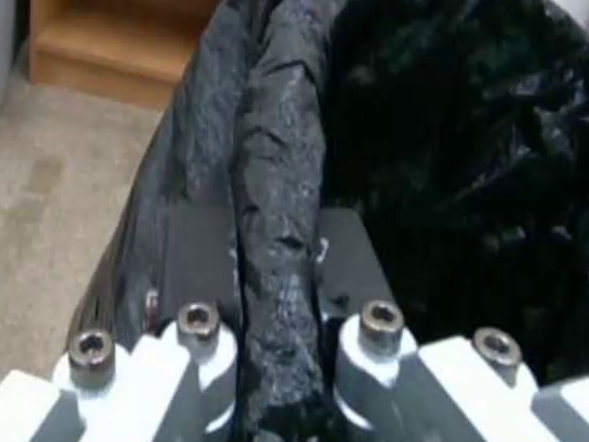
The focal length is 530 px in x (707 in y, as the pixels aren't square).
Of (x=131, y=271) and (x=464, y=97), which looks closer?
(x=131, y=271)

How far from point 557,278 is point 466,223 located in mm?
42

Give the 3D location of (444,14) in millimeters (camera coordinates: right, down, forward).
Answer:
(49, -52, 185)

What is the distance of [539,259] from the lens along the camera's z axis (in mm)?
237

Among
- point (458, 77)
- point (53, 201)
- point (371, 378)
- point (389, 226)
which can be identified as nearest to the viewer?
point (371, 378)

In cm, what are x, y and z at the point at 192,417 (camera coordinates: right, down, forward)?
(-1.6, 2.3, 8.3)

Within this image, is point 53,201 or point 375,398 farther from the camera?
point 53,201

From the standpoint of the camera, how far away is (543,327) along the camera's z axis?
0.807 feet

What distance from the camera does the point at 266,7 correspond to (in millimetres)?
145

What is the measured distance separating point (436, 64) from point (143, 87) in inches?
34.57

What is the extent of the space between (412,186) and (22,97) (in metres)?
0.88

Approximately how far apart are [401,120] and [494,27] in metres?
0.04

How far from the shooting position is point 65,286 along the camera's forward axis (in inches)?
25.13

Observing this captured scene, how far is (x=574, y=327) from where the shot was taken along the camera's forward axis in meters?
0.24

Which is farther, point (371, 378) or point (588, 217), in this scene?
point (588, 217)

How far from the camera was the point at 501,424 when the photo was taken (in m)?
0.07

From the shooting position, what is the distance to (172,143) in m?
0.14

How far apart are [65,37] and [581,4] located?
46.64 inches

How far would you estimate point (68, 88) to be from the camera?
3.182ft

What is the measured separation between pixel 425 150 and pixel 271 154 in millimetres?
113

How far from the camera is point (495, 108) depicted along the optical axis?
0.694ft

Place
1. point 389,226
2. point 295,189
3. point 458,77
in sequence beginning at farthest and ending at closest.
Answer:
point 389,226, point 458,77, point 295,189

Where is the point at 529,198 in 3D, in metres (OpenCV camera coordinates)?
(0.091, -0.007, 0.227)
